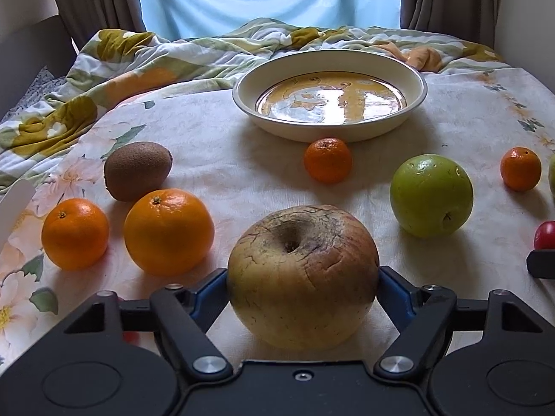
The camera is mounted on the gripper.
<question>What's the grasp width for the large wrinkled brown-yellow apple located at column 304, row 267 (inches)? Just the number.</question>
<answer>2.4</answer>
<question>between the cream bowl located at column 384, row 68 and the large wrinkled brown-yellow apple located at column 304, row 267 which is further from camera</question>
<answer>cream bowl</answer>
